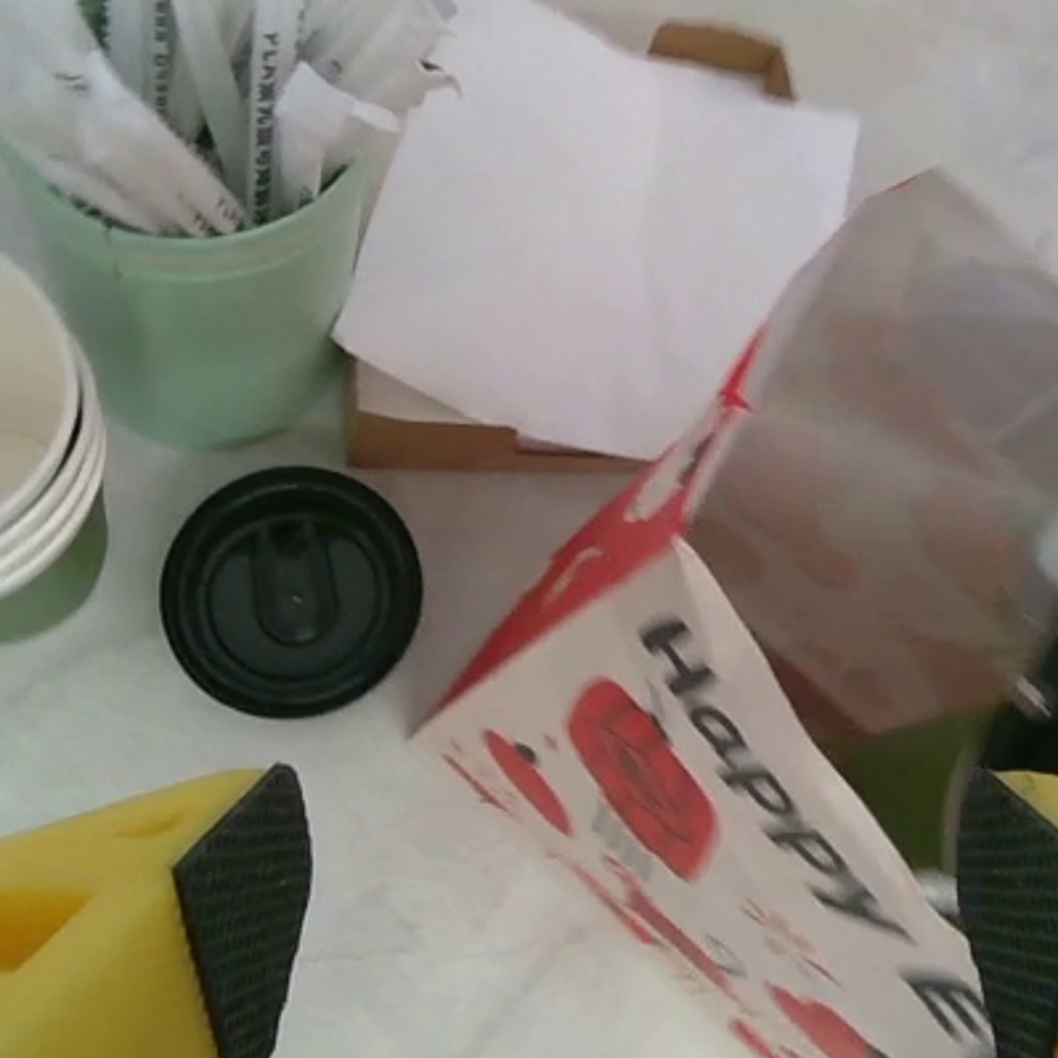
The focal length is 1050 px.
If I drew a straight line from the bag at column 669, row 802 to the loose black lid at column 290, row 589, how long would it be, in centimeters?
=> about 20.3 centimeters
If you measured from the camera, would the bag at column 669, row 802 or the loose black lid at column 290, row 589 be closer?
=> the bag
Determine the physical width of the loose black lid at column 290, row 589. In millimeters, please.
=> about 90 millimeters
